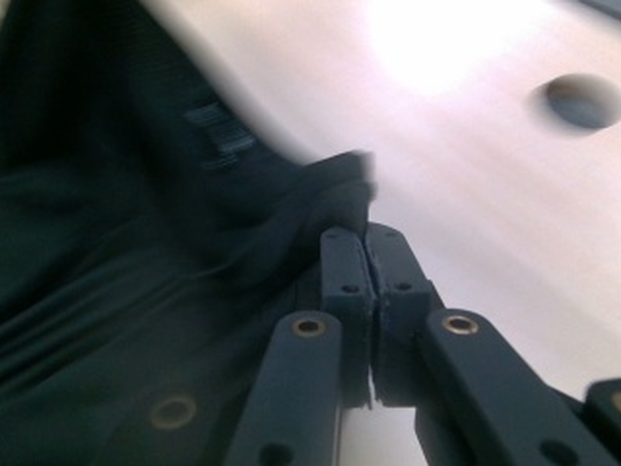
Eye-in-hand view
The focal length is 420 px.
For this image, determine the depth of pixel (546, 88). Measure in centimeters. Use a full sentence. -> The distance between the lens and pixel (546, 88) is 26.7 cm.
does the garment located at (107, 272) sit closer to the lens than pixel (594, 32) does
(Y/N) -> Y
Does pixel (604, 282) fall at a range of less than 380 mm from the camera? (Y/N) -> Y
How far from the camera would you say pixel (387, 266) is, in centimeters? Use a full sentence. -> From the viewpoint of this photo, pixel (387, 266) is 8.9 cm away.
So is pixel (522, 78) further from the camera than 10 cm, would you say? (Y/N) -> Y
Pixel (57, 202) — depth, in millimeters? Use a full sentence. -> The distance from the camera to pixel (57, 202) is 260 mm.
